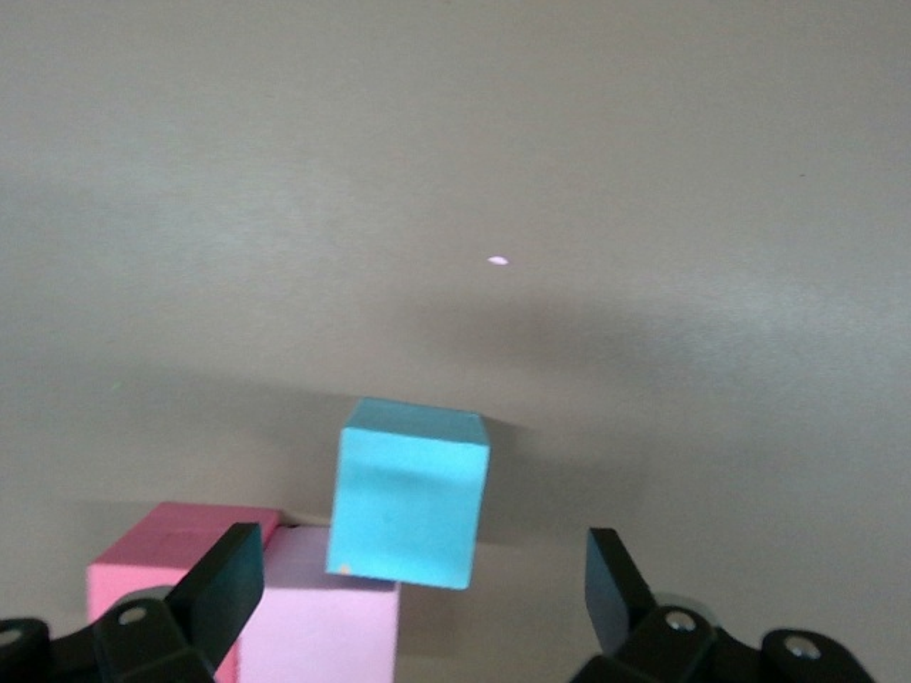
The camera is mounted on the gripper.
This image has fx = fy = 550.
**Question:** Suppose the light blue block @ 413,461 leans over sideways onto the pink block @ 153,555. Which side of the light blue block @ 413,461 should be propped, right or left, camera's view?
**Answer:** left

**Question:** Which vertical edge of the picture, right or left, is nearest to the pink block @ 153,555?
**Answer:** left

